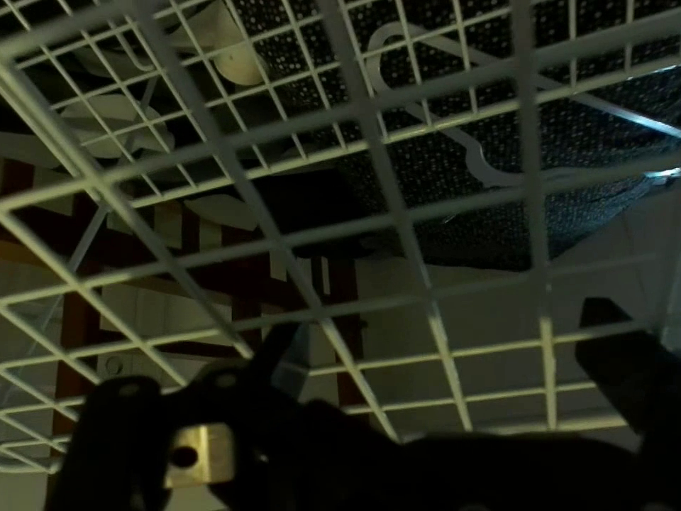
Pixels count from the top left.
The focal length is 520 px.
depth of pixel 462,253 relative to pixel 677,99, how much more
Use mm. Number only.
460

From the camera's point of view, which is nearer: pixel 588,131 or pixel 355,273?
pixel 588,131

Identify whichever of pixel 82,251 and pixel 513,155 lies farther from the camera.
pixel 82,251

